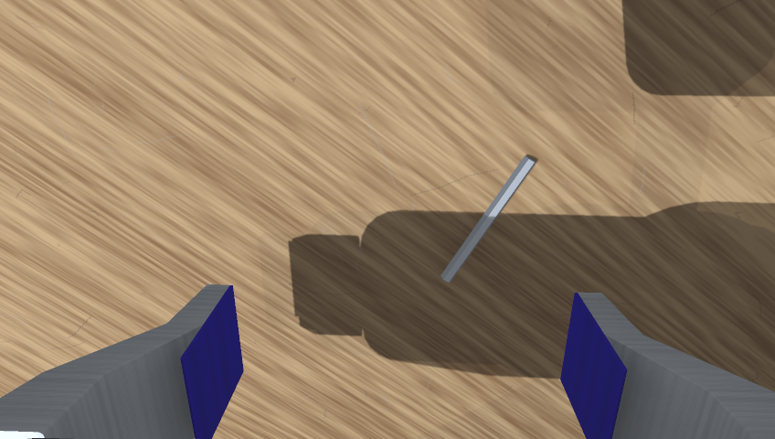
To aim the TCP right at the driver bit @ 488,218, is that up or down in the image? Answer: Move up in the image.
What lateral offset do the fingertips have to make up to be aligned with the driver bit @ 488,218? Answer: I'd say 2.1 cm to the right.
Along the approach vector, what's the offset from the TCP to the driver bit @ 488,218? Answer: 2.0 cm along the approach axis.
